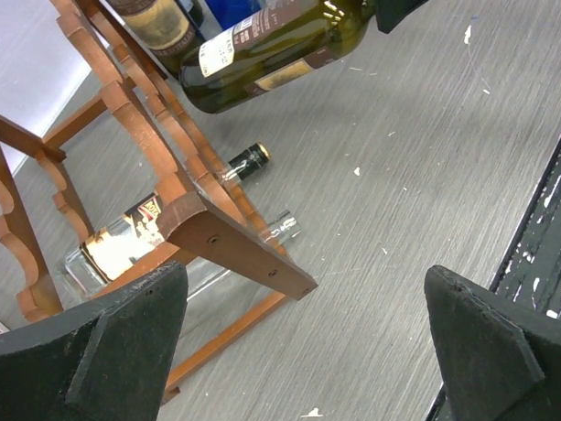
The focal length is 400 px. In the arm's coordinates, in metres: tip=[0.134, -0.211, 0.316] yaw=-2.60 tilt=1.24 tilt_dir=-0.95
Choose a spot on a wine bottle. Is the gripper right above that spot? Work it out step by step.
Wine bottle: pixel (304, 32)
Spot straight below the gripper: (377, 335)
Gap right in the image ≈ -0.036 m
Gap up in the image ≈ 0.261 m
Image right, in the arm's axes = (cos(yaw), sin(yaw)) = (cos(-2.60), sin(-2.60)) = (-0.857, -0.516)
Image up, in the arm's axes = (-sin(yaw), cos(yaw)) = (0.516, -0.857)
Move = gap right × image right + gap up × image up = -0.036 × (-0.857, -0.516) + 0.261 × (0.516, -0.857) = (0.166, -0.205) m
Goal = tip + move = (0.134, -0.211) + (0.166, -0.205) = (0.300, -0.416) m
Distance to move = √(0.166² + (-0.205)²) = 0.264 m
Lined up (within 0.02 m)? 0.264 ≥ 0.02, so no
